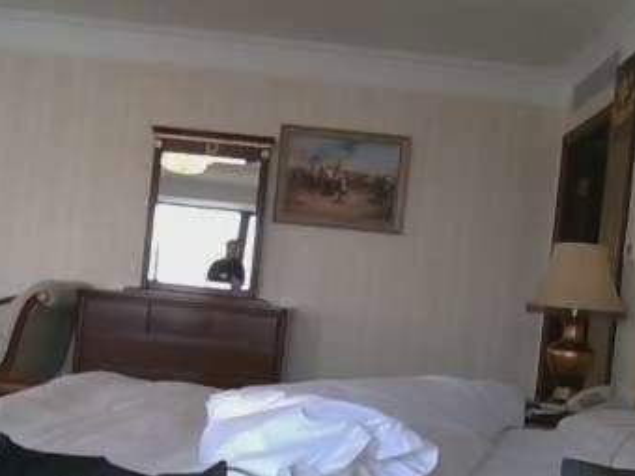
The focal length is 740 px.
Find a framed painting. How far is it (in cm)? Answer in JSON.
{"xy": [342, 180], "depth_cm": 440.4}
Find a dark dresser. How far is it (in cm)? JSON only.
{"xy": [217, 342], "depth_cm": 395.8}
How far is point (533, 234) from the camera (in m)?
4.443
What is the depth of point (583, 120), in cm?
410.5
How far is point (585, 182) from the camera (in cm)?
418.6
